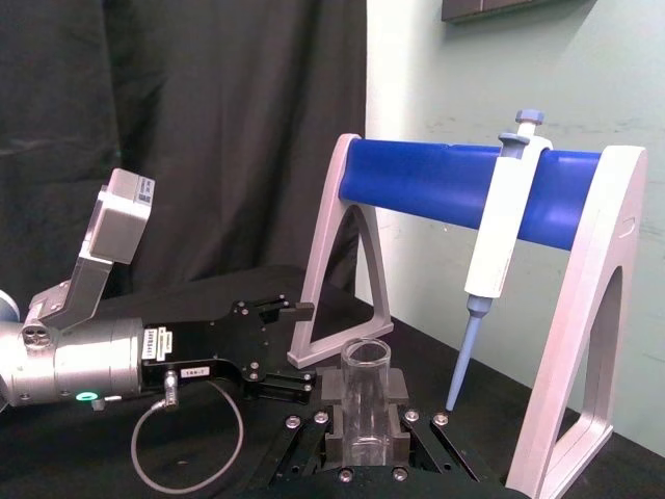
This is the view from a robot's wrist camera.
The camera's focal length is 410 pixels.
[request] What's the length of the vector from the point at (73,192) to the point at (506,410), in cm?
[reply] Estimated: 69.7 centimetres.
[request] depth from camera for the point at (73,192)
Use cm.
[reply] That's 65.5 centimetres.
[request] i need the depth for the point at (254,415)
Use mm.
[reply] Around 427 millimetres.
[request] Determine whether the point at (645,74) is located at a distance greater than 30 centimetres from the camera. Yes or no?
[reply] Yes
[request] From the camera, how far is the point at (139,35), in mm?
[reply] The camera is 653 millimetres from the point at (139,35).
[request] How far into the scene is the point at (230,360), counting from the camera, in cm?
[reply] Depth: 32.1 centimetres.
